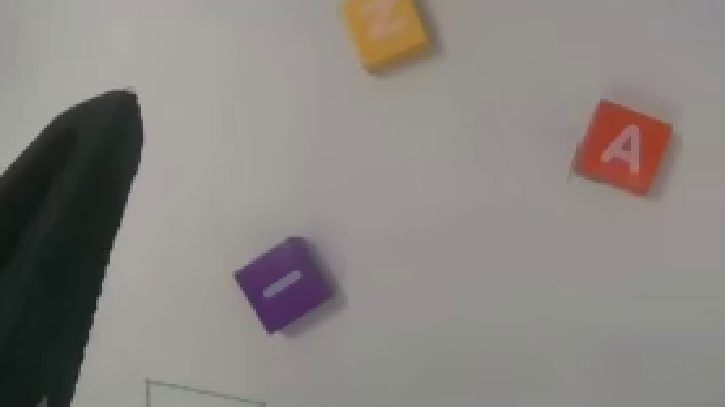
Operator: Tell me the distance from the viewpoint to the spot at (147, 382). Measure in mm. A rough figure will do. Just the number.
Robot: 370
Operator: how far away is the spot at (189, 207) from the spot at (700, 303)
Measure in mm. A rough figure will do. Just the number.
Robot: 218
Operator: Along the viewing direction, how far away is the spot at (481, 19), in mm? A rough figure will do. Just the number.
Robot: 358
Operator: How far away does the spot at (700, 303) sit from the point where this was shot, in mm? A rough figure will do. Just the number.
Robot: 340
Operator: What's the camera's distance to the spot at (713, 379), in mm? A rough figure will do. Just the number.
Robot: 338
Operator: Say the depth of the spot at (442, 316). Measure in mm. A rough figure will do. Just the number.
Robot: 354
